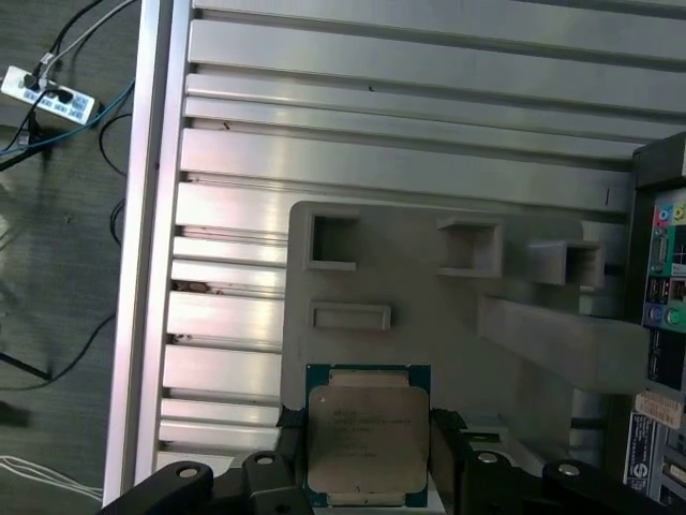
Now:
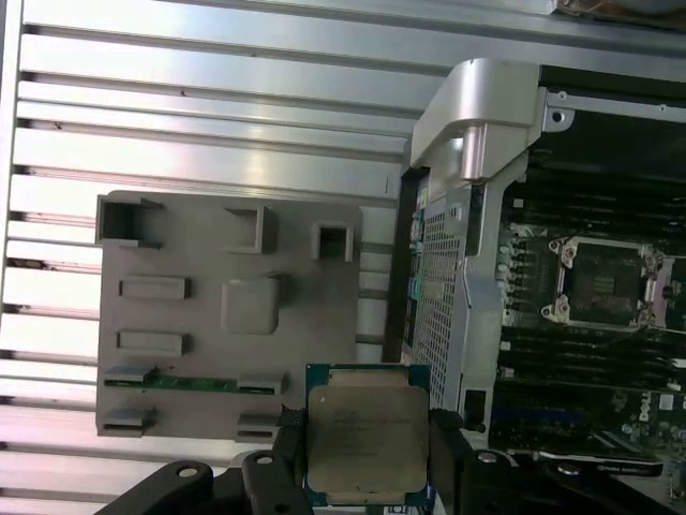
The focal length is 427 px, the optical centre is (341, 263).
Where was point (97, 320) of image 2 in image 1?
[277, 352]
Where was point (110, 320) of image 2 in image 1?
[295, 353]
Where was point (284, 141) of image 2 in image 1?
[491, 144]
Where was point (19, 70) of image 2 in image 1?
[188, 61]
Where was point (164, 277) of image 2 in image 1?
[359, 304]
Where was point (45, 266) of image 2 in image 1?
[209, 289]
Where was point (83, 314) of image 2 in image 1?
[256, 347]
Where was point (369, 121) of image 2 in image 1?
[587, 122]
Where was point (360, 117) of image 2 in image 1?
[578, 117]
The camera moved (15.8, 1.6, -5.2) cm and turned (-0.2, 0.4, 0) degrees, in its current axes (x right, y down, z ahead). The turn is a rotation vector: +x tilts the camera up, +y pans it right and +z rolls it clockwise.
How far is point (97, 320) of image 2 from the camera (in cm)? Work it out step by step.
Match in image 1: (277, 352)
Lens distortion: small
Corrected for the turn = (277, 352) rotated by (0.2, -0.4, 0) degrees = (274, 351)
Shift in x = 274 − 97 = 177 px
Pixels from centre = 274 − 341 = -67 px
Depth = (focal length × move right − pixels from centre × move ahead) ÷ shift = (427 × 15.8 − (-67) × (-5.2)) ÷ 177 = (6746.6 − 348.4) ÷ 177 = 6398.2 ÷ 177 = 36.1 cm
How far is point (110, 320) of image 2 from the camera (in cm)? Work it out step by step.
Match in image 1: (295, 353)
Lens distortion: small
Corrected for the turn = (295, 353) rotated by (0.2, -0.4, 0) degrees = (292, 352)
Shift in x = 292 − 110 = 182 px
Pixels from centre = 292 − 341 = -49 px
Depth = (focal length × move right − pixels from centre × move ahead) ÷ shift = (427 × 15.8 − (-49) × (-5.2)) ÷ 182 = (6746.6 − 254.8) ÷ 182 = 6491.8 ÷ 182 = 35.7 cm
